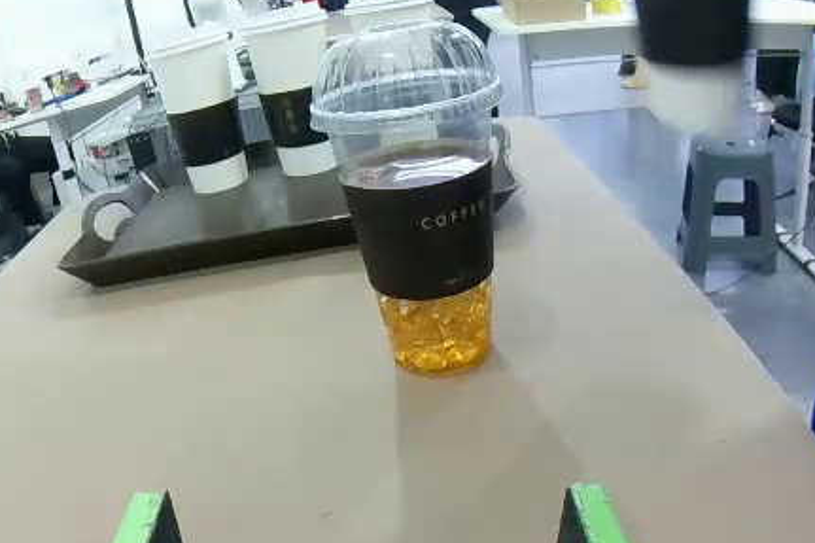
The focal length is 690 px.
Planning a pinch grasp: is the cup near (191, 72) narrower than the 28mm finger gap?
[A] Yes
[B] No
B
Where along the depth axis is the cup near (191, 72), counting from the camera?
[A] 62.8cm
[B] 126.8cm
A
